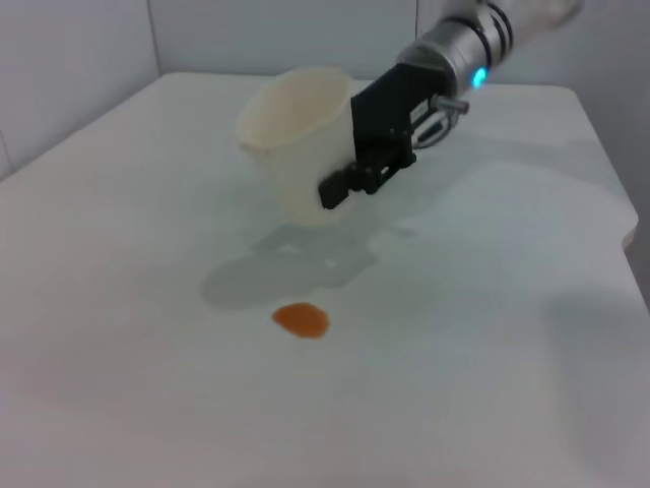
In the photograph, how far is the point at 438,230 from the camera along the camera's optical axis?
0.520 meters

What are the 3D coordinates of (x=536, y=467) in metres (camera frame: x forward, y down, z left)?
(0.311, 0.110, -0.109)

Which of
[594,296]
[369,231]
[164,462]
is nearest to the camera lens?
[164,462]

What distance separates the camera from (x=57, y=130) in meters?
0.697

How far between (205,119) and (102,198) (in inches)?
8.97

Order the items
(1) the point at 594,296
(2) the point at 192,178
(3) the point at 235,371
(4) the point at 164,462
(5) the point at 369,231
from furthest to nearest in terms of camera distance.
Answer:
(2) the point at 192,178, (5) the point at 369,231, (1) the point at 594,296, (3) the point at 235,371, (4) the point at 164,462

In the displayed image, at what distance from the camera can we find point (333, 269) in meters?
0.467

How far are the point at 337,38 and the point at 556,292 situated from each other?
0.558 m

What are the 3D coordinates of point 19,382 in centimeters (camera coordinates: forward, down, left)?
(36.3, 7.9, 17.3)

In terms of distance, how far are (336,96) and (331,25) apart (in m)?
0.539

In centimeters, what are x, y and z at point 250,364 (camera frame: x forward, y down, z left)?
(37.6, 7.2, 4.1)

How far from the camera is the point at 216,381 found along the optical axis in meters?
0.363

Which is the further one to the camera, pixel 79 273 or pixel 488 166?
pixel 488 166

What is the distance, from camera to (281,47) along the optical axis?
0.892m

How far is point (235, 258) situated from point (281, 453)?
0.195 m

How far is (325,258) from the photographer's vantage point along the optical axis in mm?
480

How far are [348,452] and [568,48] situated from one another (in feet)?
2.322

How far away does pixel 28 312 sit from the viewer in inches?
16.63

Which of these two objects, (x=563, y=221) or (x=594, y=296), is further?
(x=563, y=221)

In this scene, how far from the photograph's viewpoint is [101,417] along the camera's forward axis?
34.0 cm

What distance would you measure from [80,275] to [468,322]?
0.282 m

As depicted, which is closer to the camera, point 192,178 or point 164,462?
point 164,462

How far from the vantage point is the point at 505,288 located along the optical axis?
44.5 cm
